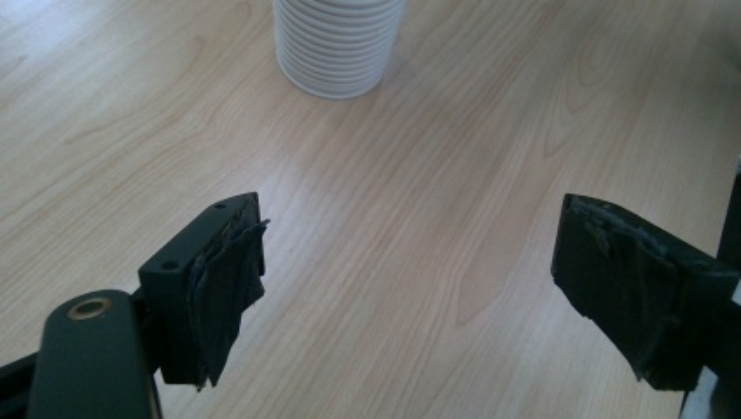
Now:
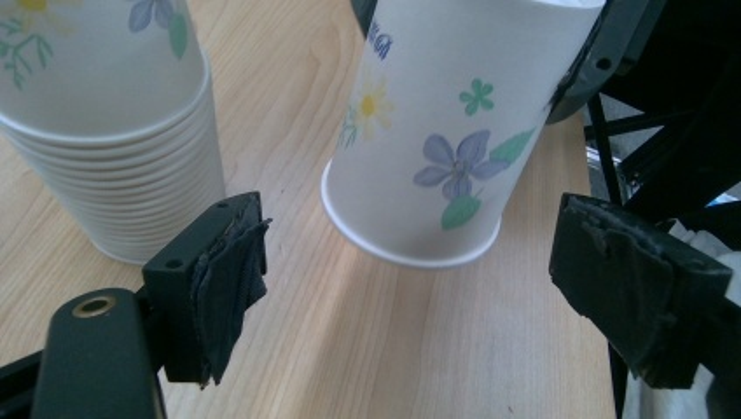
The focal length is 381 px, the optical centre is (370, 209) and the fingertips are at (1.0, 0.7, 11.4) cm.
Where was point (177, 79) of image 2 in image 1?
out of view
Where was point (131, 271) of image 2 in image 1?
[307, 98]
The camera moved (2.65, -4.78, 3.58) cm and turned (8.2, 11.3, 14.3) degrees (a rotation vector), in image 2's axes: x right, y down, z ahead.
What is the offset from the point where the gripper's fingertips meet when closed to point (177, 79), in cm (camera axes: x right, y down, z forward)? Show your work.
Same point in image 1: out of view, so can't triangulate
Depth ≈ 12.7 cm
Right of the camera = (x − centre x) × depth / focal length = (177 − 370) × 12.7 / 381 = -6.4 cm
Down from the camera = (y − centre y) × depth / focal length = (79 − 209) × 12.7 / 381 = -4.3 cm
Offset = (right, down, depth) − fingertips = (-6.4, -4.3, 12.7) − (1.0, 0.7, 11.4) = (-7.4, -5.0, 1.3) cm
Would closing now pinch that exact spot? no
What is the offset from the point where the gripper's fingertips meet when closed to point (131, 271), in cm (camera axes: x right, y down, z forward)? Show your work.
Same point in image 1: (307, 98)
Lens distortion: small
Without the rotation = (307, 98) rotated by (-8.2, -11.3, -14.3) degrees = (210, 179)
Disparity in y = 179 − 271 = -92 px
Pixels from centre = 179 − 209 = -30 px
Depth = (focal length × move down − pixels from centre × move ahead) / disparity = (381 × (-4.78) − (-30) × 3.58) / (-92) = (-1821.18 − (-107.4)) / (-92) = -1713.78 / (-92) = 18.6 cm
Right of the camera = (x − centre x) × depth / focal length = (131 − 370) × 18.6 / 381 = -11.7 cm
Down from the camera = (y − centre y) × depth / focal length = (271 − 209) × 18.6 / 381 = 3.0 cm
Offset = (right, down, depth) − fingertips = (-11.7, 3.0, 18.6) − (1.0, 0.7, 11.4) = (-12.7, 2.3, 7.2) cm
Would closing now pinch that exact spot? no
